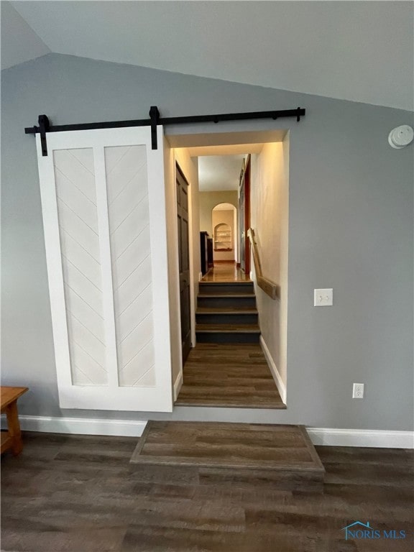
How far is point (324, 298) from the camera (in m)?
1.76
